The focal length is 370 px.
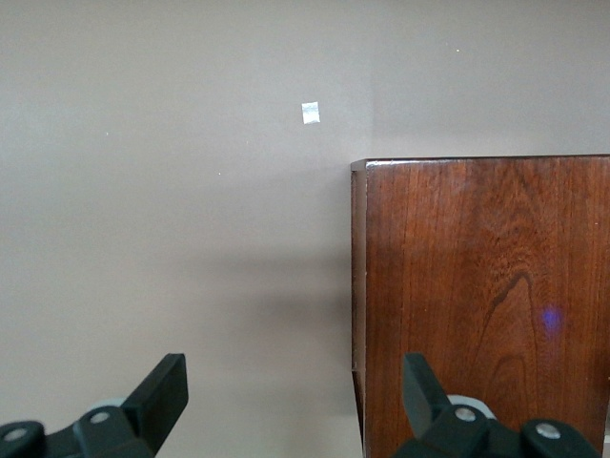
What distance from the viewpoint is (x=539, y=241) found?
35.9cm

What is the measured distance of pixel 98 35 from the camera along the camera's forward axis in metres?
0.535

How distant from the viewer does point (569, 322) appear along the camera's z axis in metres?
0.372

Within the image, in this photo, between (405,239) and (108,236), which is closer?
(405,239)

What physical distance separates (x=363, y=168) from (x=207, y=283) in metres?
0.343

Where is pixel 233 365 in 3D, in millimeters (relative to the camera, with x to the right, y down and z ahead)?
(-124, 222, 616)

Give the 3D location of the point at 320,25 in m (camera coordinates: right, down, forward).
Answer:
(0.018, -0.296, 0.523)

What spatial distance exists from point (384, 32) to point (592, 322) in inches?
17.41

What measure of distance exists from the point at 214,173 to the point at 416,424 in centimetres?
49.9

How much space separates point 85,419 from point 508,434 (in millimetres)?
121

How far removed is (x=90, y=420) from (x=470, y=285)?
1.136ft

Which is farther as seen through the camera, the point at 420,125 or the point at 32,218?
the point at 32,218

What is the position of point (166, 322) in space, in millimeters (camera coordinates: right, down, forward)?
(-234, 146, 607)

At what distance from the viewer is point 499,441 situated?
3.92 inches

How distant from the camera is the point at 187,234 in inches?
22.86

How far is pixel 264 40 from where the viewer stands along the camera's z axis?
0.529 meters

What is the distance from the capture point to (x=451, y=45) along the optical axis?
1.714 feet

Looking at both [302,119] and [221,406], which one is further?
[221,406]

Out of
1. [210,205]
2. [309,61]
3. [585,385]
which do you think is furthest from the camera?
[210,205]

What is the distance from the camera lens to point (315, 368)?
0.612 m

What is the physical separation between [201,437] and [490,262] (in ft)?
1.853

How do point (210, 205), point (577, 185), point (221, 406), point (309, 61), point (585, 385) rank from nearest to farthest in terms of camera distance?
1. point (577, 185)
2. point (585, 385)
3. point (309, 61)
4. point (210, 205)
5. point (221, 406)

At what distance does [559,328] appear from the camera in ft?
1.224
